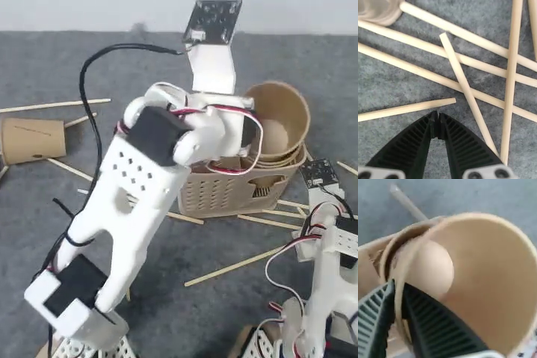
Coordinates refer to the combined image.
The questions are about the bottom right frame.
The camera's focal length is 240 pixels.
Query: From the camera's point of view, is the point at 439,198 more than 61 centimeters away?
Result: no
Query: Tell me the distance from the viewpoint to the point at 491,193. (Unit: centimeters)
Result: roughly 34.9 centimeters
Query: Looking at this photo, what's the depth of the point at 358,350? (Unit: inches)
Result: roughly 3.3 inches
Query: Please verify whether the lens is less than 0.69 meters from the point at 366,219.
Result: yes
